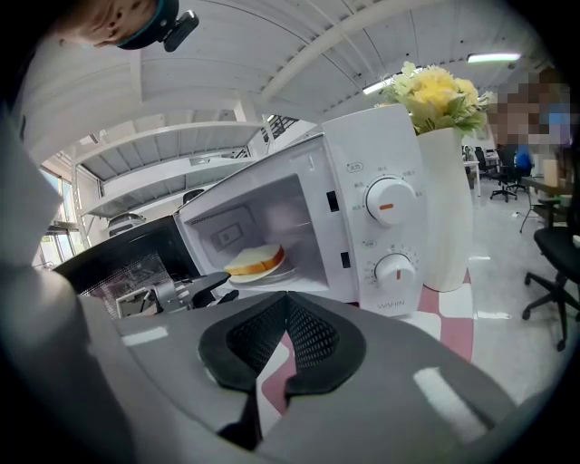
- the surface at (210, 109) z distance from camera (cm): 156.4
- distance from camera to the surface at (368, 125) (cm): 8.9
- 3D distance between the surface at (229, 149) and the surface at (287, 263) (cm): 199.6
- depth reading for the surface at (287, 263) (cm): 30.5
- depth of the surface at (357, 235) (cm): 12.4
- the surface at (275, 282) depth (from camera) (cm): 25.6
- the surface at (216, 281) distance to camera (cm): 20.6
